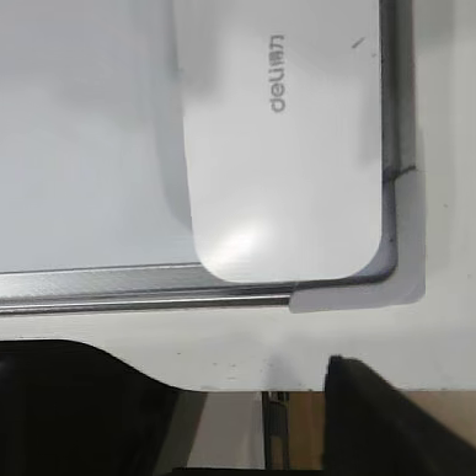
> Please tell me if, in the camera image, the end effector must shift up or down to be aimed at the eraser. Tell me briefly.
Should be up.
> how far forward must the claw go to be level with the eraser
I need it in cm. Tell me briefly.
8.6 cm.
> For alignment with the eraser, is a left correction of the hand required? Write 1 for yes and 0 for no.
0
